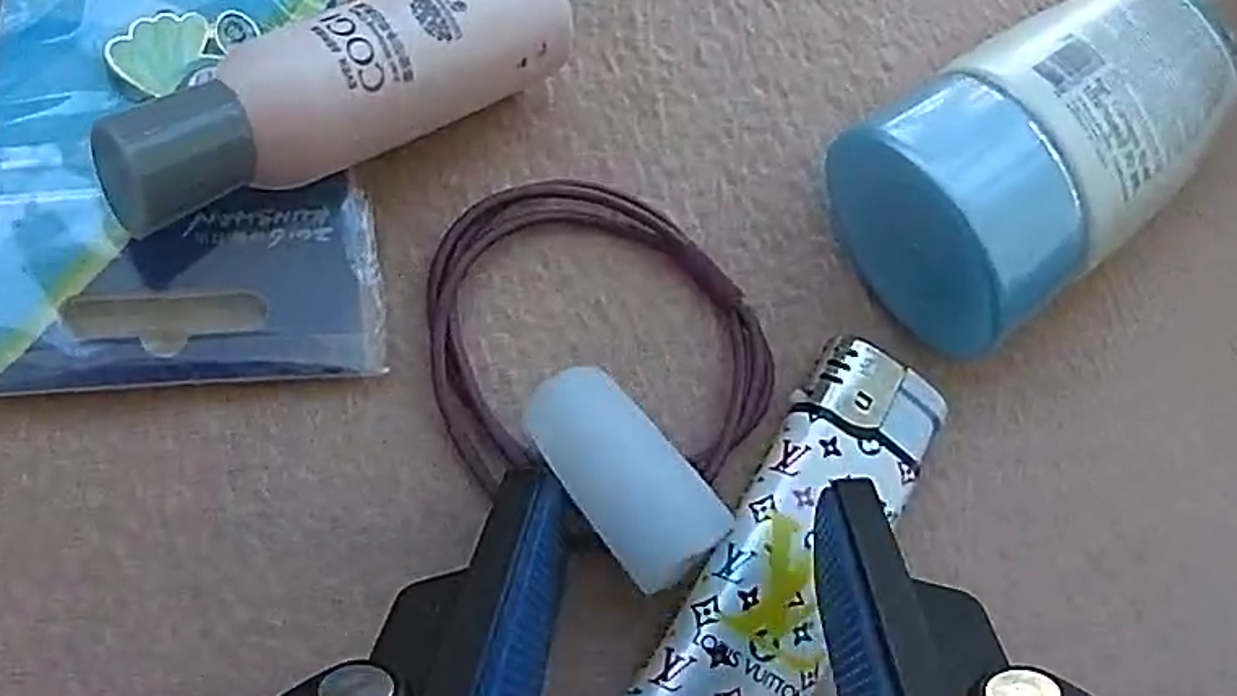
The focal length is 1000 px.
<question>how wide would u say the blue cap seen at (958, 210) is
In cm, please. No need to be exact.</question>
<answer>4 cm</answer>
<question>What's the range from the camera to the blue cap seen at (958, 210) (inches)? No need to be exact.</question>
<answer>6 in</answer>
